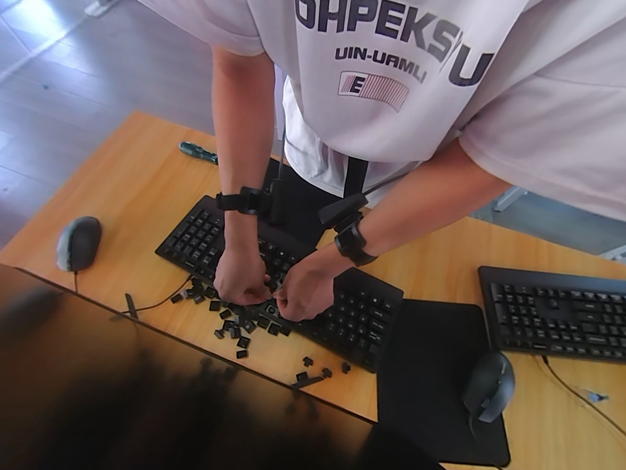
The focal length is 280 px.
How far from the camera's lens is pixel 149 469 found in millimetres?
380

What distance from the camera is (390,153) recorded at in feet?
0.95

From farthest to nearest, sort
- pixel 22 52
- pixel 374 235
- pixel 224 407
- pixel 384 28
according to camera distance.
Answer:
pixel 22 52 → pixel 224 407 → pixel 374 235 → pixel 384 28

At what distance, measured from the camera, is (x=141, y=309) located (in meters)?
0.48

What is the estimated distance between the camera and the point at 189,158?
63.9cm

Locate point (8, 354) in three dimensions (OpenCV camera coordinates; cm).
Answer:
(-45.7, 18.0, 41.8)

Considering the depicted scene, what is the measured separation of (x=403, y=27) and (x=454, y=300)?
17.83 inches

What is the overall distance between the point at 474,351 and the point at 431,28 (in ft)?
1.56

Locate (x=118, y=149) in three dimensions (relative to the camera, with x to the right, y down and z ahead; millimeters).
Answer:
(-445, -195, 638)

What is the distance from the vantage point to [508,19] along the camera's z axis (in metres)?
0.15

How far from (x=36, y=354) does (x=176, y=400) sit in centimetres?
22.5

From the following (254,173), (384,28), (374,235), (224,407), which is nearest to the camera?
(384,28)

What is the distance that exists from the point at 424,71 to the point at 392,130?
0.06 m

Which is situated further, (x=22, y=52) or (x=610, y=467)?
(x=22, y=52)

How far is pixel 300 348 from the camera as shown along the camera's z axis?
18.70 inches

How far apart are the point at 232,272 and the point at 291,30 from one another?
0.30 meters

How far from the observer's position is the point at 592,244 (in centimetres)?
135.9

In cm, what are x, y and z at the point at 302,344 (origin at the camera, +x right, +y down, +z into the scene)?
(-1.8, 18.8, 47.8)

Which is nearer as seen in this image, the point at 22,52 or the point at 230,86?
the point at 230,86

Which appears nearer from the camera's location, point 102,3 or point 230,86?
point 230,86

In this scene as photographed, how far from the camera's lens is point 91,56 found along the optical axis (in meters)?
1.78

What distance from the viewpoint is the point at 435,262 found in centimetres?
55.0

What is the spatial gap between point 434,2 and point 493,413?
0.53 m
